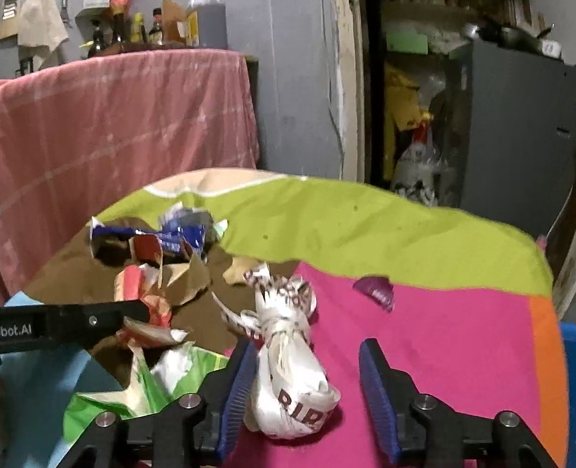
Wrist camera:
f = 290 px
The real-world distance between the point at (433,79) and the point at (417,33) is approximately 32.7 centimeters.
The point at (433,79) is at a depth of 139.6 centimeters.
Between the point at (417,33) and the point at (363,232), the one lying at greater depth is the point at (417,33).
